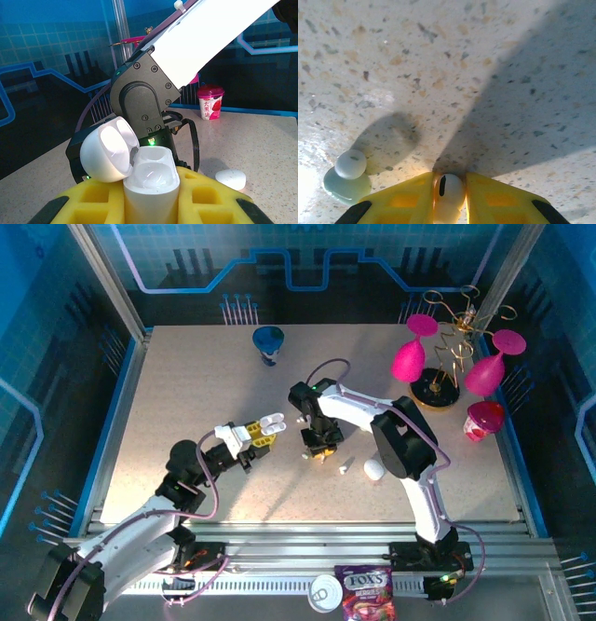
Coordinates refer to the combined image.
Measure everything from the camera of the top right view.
Measured from the camera, the small glossy plastic earbud located at <449, 189> is 83 mm away.
From the lens, the surface at <447, 79> is about 64 mm away.
Of the surface at <320, 104> and the surface at <342, 206>, the lower depth value goes to the surface at <320, 104>.
The estimated depth of the surface at <518, 179> from the camera is 93 mm.
The distance from the camera to the surface at <546, 72> is 62 mm.
The 3D distance between the surface at <345, 110> and the small glossy plastic earbud located at <449, 189> comes to 56 mm.
The range from the camera to the surface at <517, 91> is 66 mm.
The estimated depth of the surface at <345, 110> from the camera is 71 mm.
